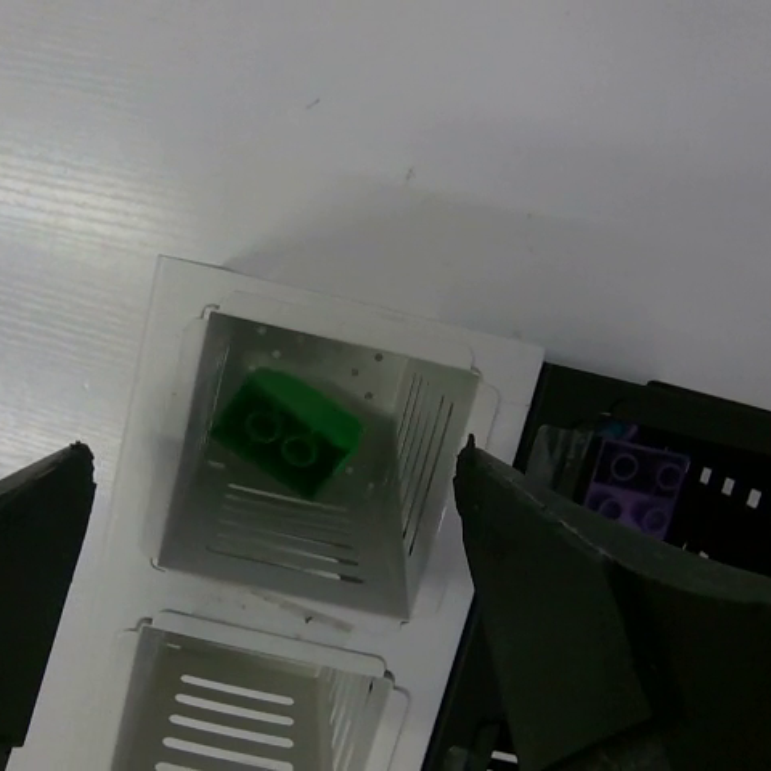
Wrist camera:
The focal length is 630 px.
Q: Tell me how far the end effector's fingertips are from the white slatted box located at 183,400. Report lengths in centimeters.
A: ~3.5cm
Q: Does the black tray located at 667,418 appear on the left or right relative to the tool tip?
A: right
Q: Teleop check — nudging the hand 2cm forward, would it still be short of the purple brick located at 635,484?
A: yes
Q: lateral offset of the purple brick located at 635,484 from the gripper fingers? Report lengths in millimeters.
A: 123mm to the right
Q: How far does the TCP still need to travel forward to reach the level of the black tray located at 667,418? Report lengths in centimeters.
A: ~2.1cm
